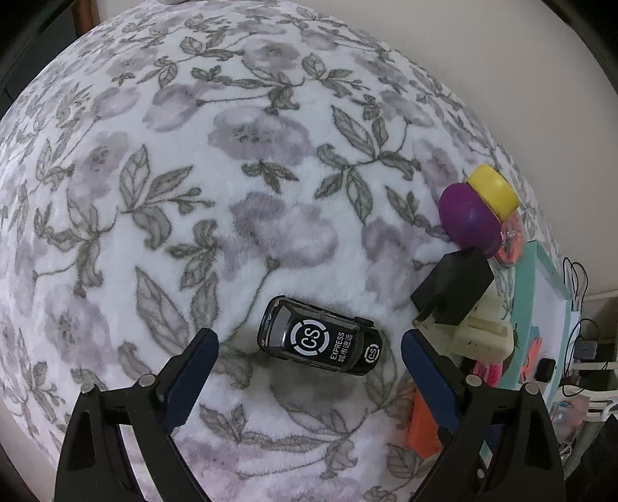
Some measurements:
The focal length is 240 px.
<question>How far is the surface at (289, 375) from me, looking through this camera? (in centimetres) Leave out the unit.</question>
<answer>13.0</answer>
<question>What distance is the surface at (349, 162) from the camera at? (in centimetres) Leave out the unit.</question>
<answer>16.3</answer>
<question>Calculate the distance from the surface at (311, 380) to the surface at (289, 375). (in centimetres) Leave out the unit.</question>
<answer>1.4</answer>
<question>From the camera's point of view, how much farther is the surface at (254, 143) than the surface at (236, 383)? (in centimetres) Leave out the unit.</question>
<answer>2.6</answer>
<question>Quick one: depth of the surface at (293, 221)? (in centimetres) Leave out the unit.</question>
<answer>14.5</answer>
